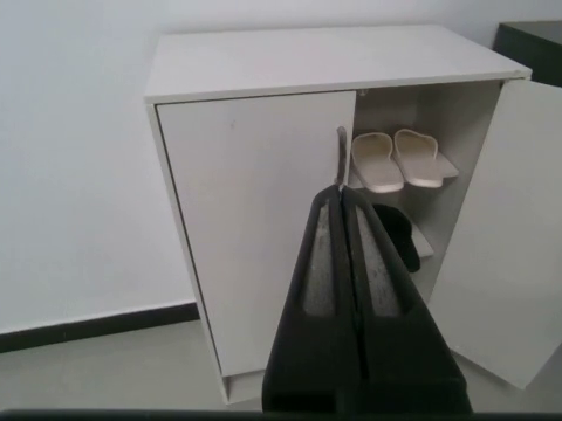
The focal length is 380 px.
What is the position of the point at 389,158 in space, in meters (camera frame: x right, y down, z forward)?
(0.195, -0.094, 0.680)

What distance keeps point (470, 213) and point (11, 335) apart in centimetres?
109.7

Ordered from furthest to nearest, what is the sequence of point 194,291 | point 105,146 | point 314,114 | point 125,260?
point 125,260
point 105,146
point 194,291
point 314,114

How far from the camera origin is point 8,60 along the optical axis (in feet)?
2.091

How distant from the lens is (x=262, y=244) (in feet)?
1.937

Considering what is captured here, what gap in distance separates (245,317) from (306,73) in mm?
436

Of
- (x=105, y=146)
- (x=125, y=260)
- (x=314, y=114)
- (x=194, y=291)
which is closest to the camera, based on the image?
(x=314, y=114)

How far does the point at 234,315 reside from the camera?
2.243ft

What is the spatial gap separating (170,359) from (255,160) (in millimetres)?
726

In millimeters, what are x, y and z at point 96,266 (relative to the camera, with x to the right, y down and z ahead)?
(-424, 129, 917)

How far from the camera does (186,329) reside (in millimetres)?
1064

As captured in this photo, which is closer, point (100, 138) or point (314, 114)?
point (314, 114)

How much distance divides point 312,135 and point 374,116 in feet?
1.208

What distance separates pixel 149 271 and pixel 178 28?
0.566 meters

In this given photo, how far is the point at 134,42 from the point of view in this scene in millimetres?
649

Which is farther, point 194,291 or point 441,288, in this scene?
point 441,288

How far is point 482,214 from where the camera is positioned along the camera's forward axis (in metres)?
0.634

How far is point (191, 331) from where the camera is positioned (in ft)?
3.480

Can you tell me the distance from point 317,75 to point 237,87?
104 mm

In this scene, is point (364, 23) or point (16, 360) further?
point (16, 360)

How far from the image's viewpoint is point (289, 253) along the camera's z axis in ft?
2.014

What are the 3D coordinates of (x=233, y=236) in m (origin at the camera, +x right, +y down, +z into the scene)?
(-0.068, 0.038, 0.566)

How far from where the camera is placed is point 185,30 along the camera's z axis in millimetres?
648
